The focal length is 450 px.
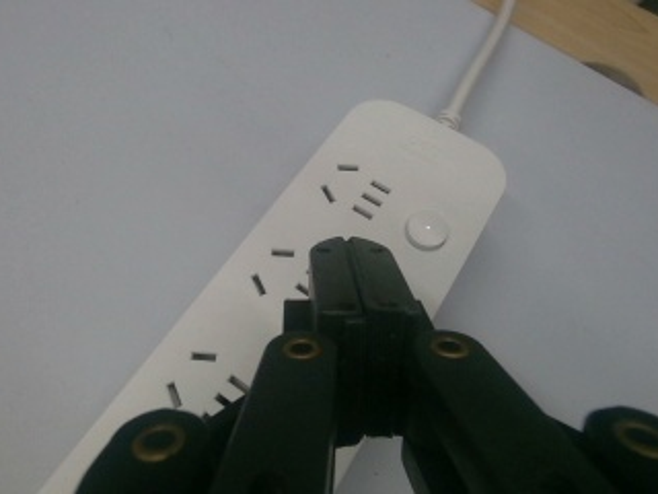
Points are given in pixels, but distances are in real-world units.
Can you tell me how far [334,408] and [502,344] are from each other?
0.136 metres

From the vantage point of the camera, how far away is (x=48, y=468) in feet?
0.473

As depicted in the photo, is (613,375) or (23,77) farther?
(23,77)

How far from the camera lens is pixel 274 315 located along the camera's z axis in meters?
0.141

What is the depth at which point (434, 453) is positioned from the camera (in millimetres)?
65

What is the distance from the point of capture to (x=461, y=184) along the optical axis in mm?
169

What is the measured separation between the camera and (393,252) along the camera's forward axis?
155 mm

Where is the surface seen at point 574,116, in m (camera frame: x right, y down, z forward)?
(0.121, -0.065, 0.230)

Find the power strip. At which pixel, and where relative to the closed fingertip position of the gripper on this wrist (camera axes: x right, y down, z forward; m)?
[260, 326], offset (-0.023, 0.018, 0.027)

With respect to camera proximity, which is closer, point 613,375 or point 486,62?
point 613,375

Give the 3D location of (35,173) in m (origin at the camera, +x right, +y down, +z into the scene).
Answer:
(-0.132, -0.033, 0.191)

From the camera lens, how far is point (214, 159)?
202 mm

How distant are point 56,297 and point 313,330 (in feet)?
0.449

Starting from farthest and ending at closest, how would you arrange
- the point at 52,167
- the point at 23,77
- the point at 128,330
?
the point at 23,77, the point at 52,167, the point at 128,330

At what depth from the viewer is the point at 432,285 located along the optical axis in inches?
5.95

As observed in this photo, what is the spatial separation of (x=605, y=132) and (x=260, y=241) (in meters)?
0.183

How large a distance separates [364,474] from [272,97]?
171 millimetres

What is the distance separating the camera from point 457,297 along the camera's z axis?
0.604 feet
